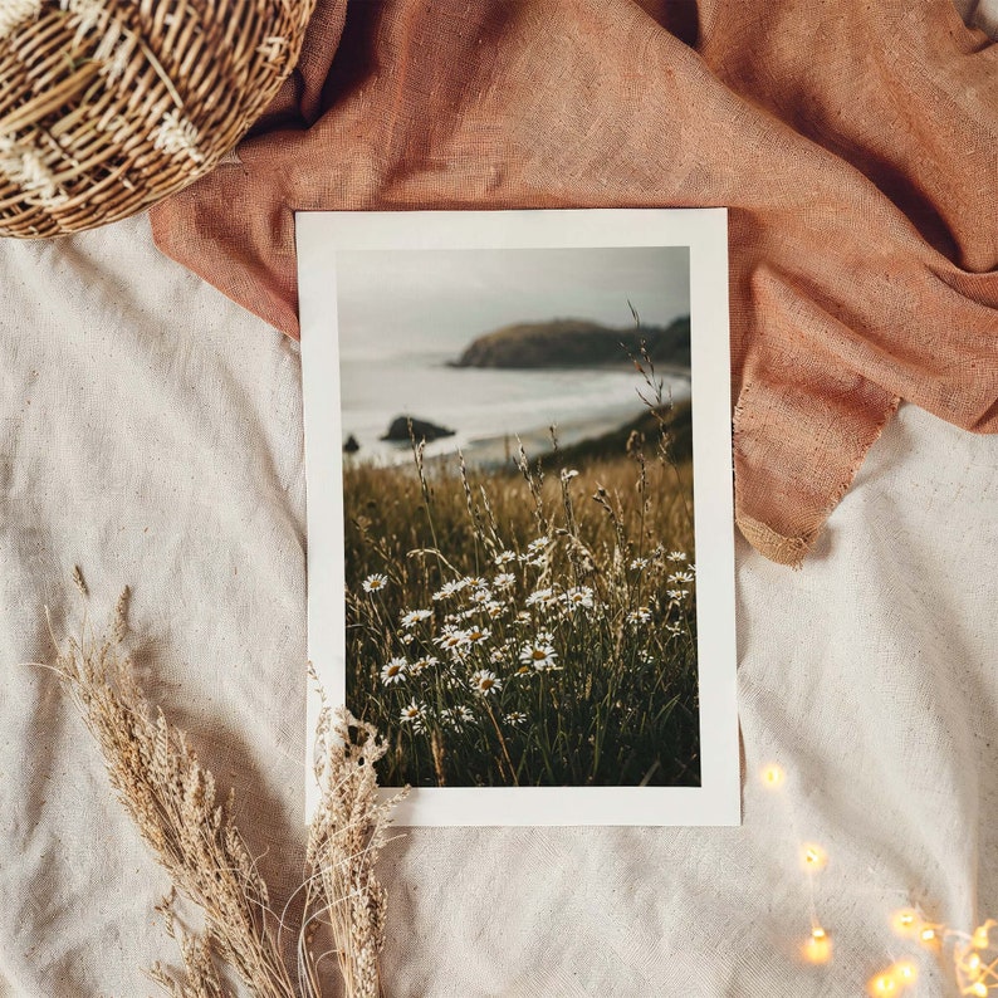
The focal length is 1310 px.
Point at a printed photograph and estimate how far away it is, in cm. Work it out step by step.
Position in the image: (520, 514)
Endpoints: (502, 250), (539, 782)
Size in pixels = sqrt((539 - 502)**2 + (782 - 250)**2) = 533 px
Physical size ~ 25.8 cm
Depth = focal length * physical size / size in pixels = 1310 * 25.8 / 533 = 63.4 cm
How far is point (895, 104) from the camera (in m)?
0.622
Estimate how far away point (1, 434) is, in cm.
63.9
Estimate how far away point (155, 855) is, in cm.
61.5
